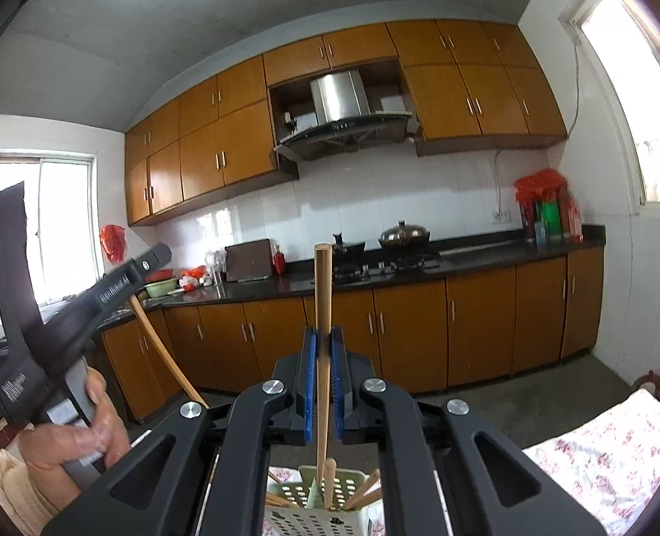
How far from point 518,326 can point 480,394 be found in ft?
1.409

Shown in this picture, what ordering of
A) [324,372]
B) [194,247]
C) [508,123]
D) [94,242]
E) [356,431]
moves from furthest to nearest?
[194,247] → [94,242] → [508,123] → [324,372] → [356,431]

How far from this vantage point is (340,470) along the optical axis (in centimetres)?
23.3

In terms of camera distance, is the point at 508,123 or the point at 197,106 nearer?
the point at 508,123

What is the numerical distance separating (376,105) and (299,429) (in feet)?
6.666

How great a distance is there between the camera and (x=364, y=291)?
1.310m

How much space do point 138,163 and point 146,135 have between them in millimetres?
255

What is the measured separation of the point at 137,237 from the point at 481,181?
9.461 ft

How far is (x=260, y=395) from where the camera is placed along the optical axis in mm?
72

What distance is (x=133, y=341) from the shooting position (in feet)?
4.370

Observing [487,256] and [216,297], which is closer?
[487,256]

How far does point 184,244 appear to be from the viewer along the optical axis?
2175mm

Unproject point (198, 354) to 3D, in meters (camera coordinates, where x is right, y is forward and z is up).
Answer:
(-0.912, 1.620, -0.604)

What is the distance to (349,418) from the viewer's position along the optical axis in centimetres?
6.9

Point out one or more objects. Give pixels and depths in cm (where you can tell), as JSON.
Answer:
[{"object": "floral cloth", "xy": [604, 461]}, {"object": "chopstick", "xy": [322, 314], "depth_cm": 11.0}, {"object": "utensil holder", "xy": [319, 518]}]

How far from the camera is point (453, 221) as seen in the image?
166.0 centimetres

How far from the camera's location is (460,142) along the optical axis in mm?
1363

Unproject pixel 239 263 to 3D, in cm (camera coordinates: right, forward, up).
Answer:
(-69.6, 197.6, 3.3)
